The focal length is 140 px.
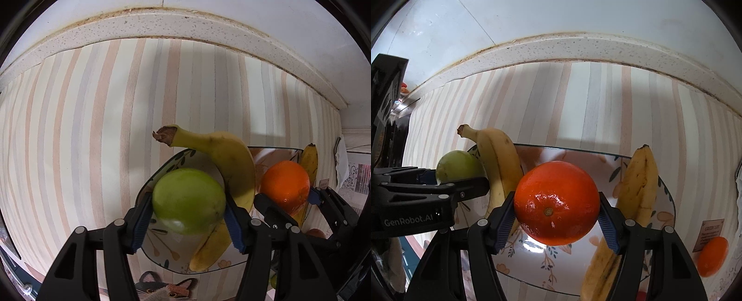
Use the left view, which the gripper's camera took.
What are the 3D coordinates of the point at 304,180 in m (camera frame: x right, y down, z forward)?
(0.116, 0.023, 0.104)

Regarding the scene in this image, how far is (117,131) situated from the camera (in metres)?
0.136

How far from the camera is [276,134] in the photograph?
17.3cm

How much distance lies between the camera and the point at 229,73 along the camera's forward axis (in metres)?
0.154

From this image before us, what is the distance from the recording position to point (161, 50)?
0.449ft

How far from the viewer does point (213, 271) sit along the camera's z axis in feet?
0.561

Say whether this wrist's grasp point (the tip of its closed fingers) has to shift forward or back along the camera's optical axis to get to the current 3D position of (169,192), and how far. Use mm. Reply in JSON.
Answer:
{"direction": "back", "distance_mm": 47}

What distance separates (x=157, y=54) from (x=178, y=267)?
258mm

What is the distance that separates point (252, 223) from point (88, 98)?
0.196 m

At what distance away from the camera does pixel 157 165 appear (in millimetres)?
146

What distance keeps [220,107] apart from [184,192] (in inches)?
4.54

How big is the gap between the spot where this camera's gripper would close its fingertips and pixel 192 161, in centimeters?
3.2

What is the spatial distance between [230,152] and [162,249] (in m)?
0.125

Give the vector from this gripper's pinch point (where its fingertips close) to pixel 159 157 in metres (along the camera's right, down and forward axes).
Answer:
(-0.028, -0.035, 0.016)

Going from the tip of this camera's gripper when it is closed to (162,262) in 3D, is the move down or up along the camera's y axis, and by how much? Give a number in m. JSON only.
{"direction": "down", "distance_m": 0.083}

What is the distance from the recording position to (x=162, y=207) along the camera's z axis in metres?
0.083

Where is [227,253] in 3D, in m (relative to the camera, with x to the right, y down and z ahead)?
(0.056, 0.130, 0.156)

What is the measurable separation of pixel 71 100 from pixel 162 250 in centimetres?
20.7

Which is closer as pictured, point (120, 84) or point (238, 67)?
point (120, 84)

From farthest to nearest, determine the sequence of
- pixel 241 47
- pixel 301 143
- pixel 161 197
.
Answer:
pixel 301 143
pixel 241 47
pixel 161 197

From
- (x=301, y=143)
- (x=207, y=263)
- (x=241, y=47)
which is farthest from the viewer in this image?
(x=301, y=143)

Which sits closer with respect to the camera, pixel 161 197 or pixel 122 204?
pixel 161 197

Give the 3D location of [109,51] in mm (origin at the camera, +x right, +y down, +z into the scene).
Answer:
(-99, -136, 124)

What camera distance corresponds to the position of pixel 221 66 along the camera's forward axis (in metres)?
0.151

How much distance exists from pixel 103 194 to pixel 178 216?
10.6 cm

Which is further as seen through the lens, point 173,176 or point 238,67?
point 238,67

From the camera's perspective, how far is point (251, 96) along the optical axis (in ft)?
0.532
